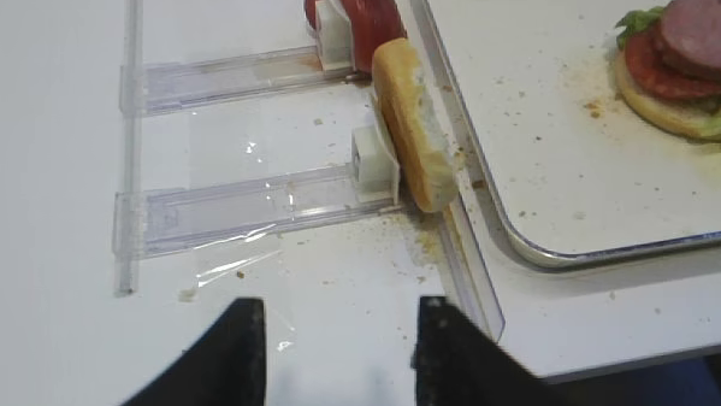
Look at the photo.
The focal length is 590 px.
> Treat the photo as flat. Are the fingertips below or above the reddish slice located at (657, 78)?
below
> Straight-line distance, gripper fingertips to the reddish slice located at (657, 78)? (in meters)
0.293
